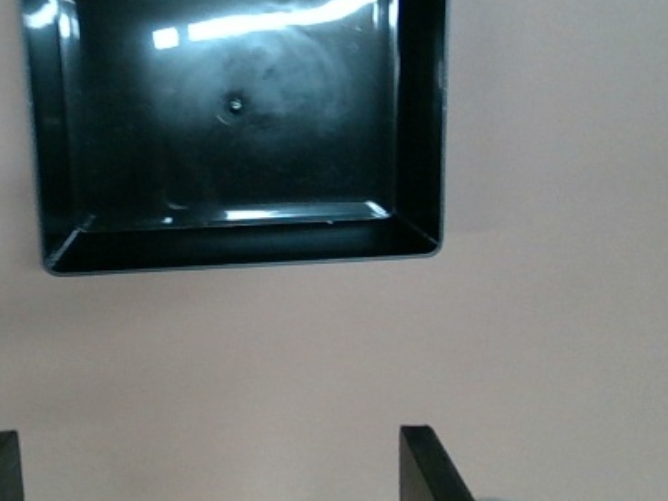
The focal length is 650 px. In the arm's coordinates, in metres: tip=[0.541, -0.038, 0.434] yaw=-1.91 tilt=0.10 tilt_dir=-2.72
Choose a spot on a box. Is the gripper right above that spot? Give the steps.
Box: pixel (424, 103)
Spot straight below the gripper: (204, 183)
Offset right in the image ≈ 0.188 m
Offset up in the image ≈ 0.073 m
Image right, in the arm's axes = (cos(yaw), sin(yaw)) = (cos(-1.91), sin(-1.91)) = (-0.333, -0.943)
Image up, in the arm's axes = (-sin(yaw), cos(yaw)) = (0.943, -0.333)
Move = offset right · image right + offset up · image up = 0.188 · (-0.333, -0.943) + 0.073 · (0.943, -0.333) = (0.006, -0.202) m
Goal = tip + move = (0.541, -0.038) + (0.006, -0.202) = (0.547, -0.240) m
Distance to move = √(0.006² + (-0.202)²) = 0.202 m
Lined up (within 0.02 m)? 0.202 ≥ 0.02, so no
